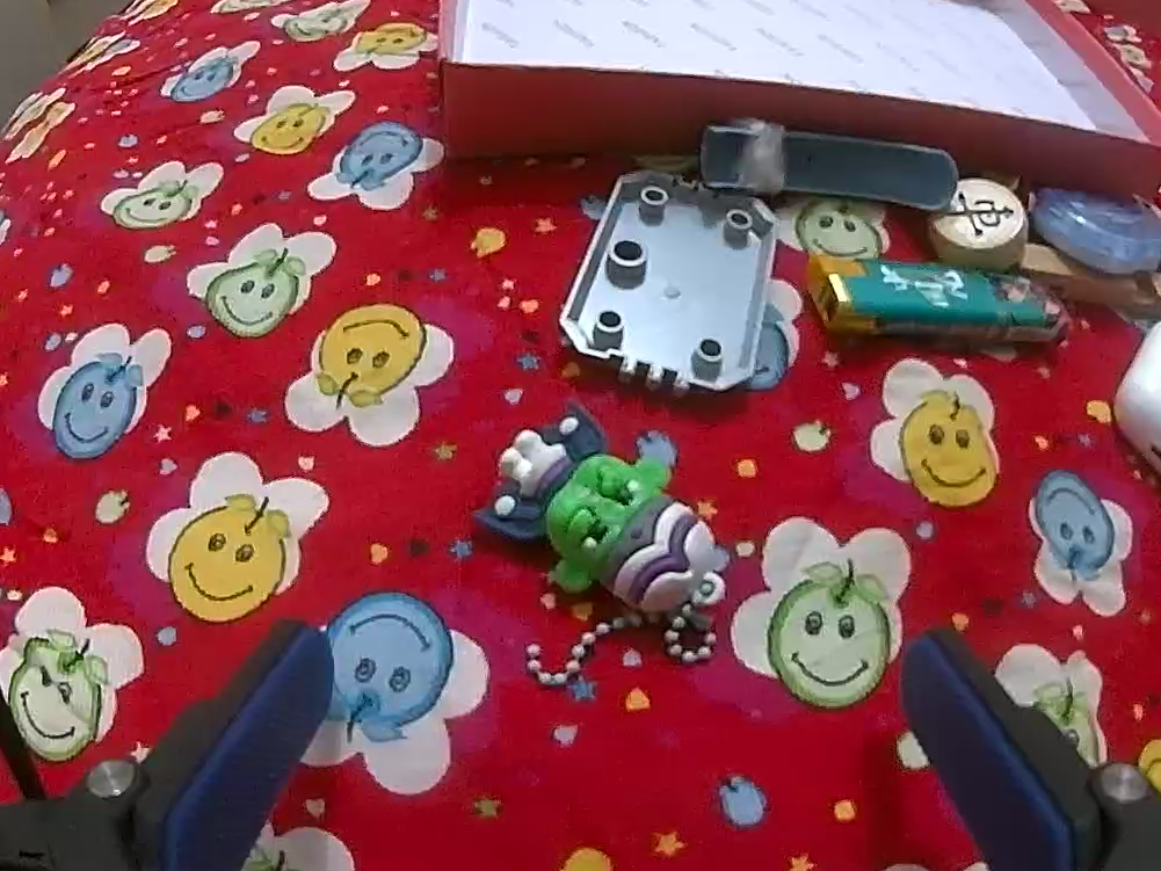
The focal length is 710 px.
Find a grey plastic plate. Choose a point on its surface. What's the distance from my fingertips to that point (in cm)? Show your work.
Where the fingertips would meet: pixel (609, 612), depth ≈ 13.1 cm
Grey plastic plate: pixel (669, 297), depth ≈ 17.3 cm
Forward = object depth − fingertip depth = 17.3 − 13.1 = 4.2 cm
Right of the fingertips ≈ 1.5 cm
Down from the fingertips ≈ -6.7 cm
Distance = √(forward² + right² + down²) = √(4.2² + 1.5² + (-6.7)²) = 8.0 cm
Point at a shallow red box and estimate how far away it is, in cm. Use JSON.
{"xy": [597, 19], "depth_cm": 24.5}
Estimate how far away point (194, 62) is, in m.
0.228
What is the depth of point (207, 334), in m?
0.161
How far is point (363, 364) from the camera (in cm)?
16.1
